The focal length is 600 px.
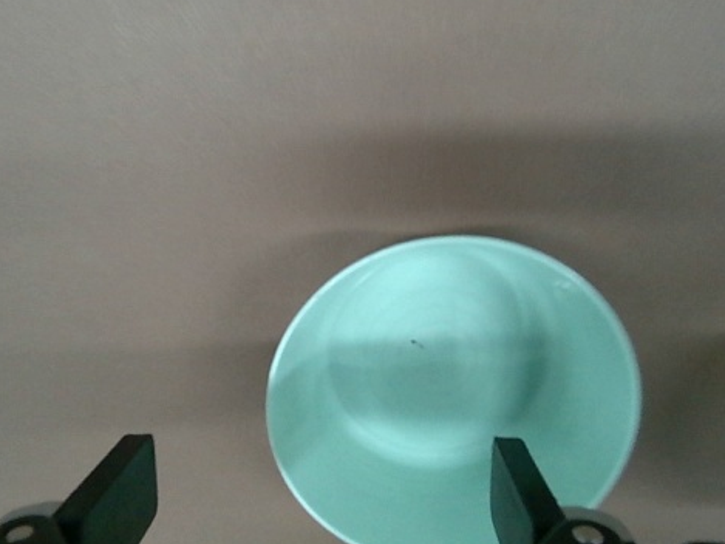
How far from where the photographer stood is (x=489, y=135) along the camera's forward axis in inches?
8.32

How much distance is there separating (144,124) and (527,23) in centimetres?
13.8

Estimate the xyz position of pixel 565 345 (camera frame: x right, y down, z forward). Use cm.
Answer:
(7.6, 2.8, 22.7)

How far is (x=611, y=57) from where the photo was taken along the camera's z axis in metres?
0.20

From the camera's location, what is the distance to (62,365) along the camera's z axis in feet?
0.78

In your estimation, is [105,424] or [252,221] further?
[105,424]

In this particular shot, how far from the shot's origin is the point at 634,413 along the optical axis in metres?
0.20

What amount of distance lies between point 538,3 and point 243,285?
0.14m

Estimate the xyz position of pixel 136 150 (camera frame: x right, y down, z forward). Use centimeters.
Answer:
(-8.1, -4.4, 21.3)

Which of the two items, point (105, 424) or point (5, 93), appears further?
point (105, 424)

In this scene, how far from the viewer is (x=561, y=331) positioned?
22.5 cm

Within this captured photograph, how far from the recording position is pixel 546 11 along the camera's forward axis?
0.20 metres

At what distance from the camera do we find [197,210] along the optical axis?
22.0cm

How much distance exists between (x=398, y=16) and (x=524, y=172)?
0.232ft

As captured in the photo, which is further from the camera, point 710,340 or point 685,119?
point 710,340

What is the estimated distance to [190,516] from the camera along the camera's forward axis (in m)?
0.26

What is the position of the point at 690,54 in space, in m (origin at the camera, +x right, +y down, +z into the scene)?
(0.113, -0.075, 0.203)

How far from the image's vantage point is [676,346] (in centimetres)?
23.6

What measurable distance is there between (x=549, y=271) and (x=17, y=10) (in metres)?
0.20

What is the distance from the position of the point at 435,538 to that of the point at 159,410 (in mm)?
119

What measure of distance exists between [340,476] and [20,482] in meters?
0.14
